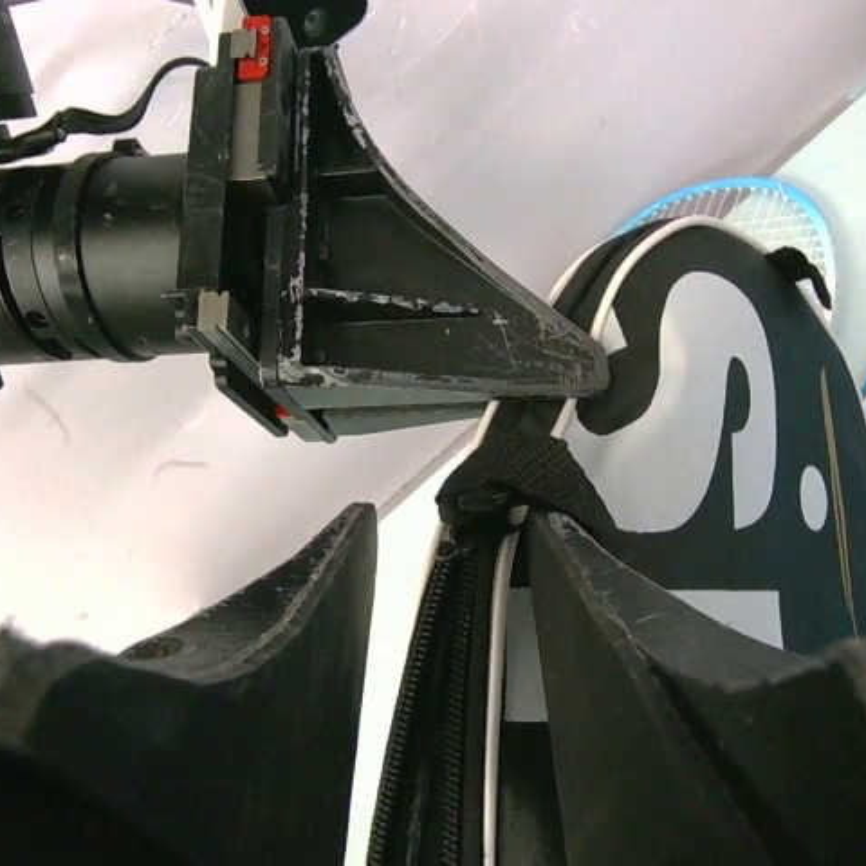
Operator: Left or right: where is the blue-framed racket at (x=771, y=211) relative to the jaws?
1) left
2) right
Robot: 2)
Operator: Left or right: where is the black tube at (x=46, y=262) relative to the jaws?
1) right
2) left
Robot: 2)
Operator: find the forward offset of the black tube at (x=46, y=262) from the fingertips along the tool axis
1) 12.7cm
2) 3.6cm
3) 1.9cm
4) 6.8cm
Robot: 4)
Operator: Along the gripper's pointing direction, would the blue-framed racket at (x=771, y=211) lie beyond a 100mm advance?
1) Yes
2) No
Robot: 1)
